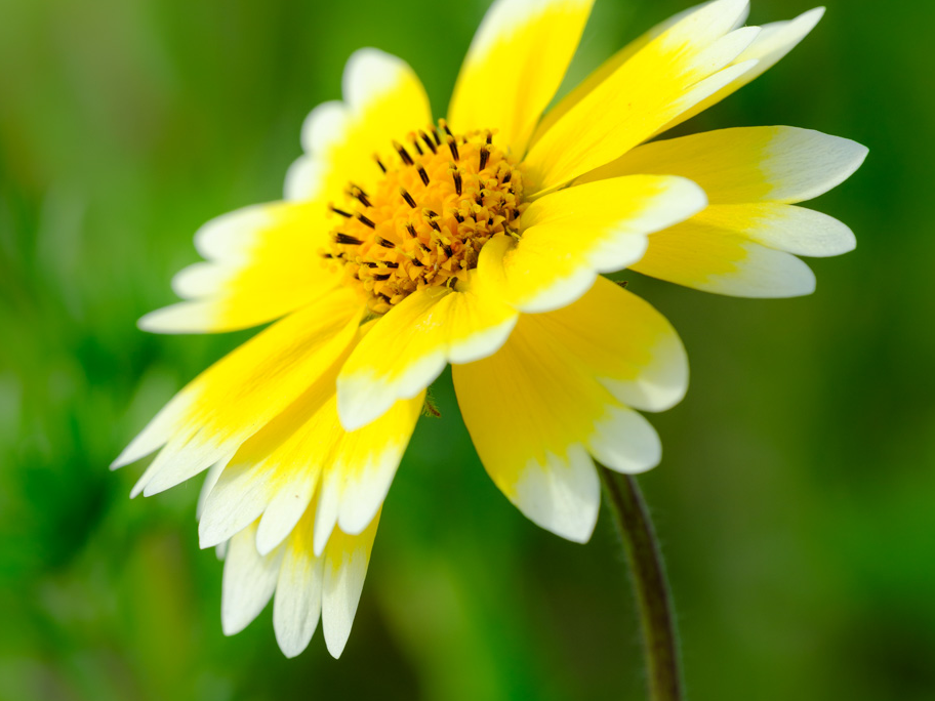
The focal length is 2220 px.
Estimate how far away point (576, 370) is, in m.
0.106
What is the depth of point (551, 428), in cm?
10.4
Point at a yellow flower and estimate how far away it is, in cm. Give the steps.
Pixel: (478, 283)
Endpoints: (202, 506), (819, 14)
Apparent span = sqrt((819 - 202)**2 + (506 - 14)**2) = 789 px
Actual span ~ 3.9 cm
Distance from the camera = focal length * actual span / apparent span = 2220 * 3.9 / 789 = 11.0 cm
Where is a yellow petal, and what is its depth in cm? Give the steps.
Pixel: (747, 163)
Endpoints: (590, 173), (862, 160)
Apparent span = sqrt((862 - 590)**2 + (173 - 160)**2) = 272 px
Actual span ~ 1.3 cm
Distance from the camera = focal length * actual span / apparent span = 2220 * 1.3 / 272 = 10.6 cm
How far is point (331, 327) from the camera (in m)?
0.118
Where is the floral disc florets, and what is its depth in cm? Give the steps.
Pixel: (425, 212)
Endpoints: (347, 275), (502, 151)
Apparent span = sqrt((502 - 347)**2 + (275 - 151)**2) = 198 px
Actual span ~ 1.1 cm
Distance from the camera = focal length * actual span / apparent span = 2220 * 1.1 / 198 = 12.3 cm
